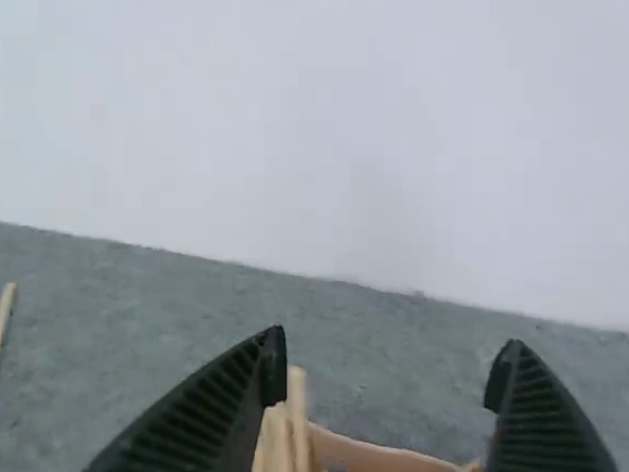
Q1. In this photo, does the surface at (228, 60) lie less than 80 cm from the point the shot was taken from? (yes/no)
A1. Yes.

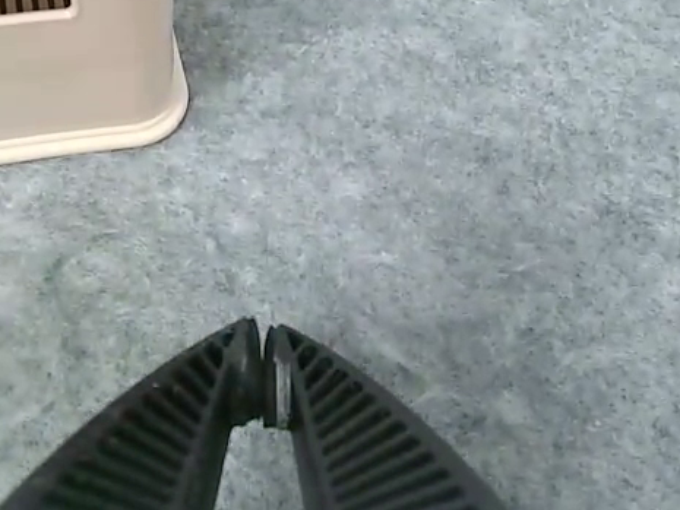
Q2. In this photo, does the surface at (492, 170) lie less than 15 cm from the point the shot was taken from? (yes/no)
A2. No.

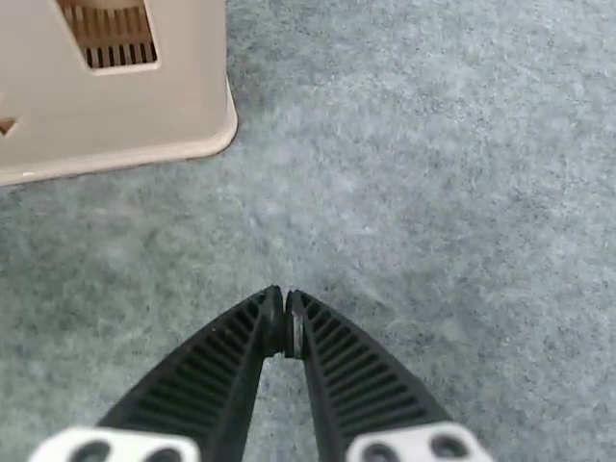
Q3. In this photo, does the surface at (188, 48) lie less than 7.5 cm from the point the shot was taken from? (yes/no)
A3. No.

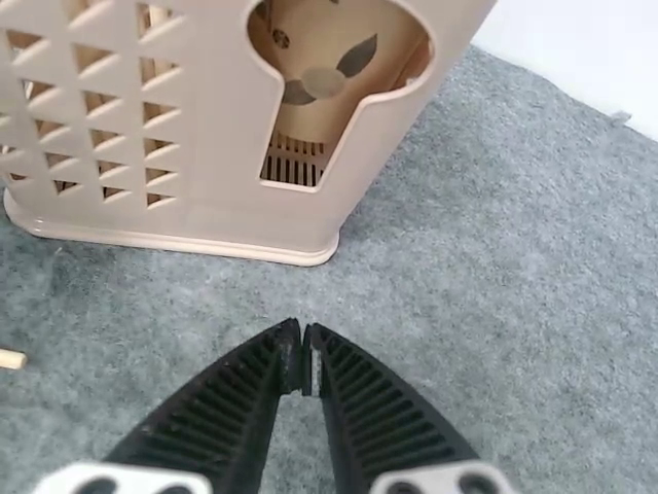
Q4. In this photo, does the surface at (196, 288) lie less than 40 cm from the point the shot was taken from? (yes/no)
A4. Yes.

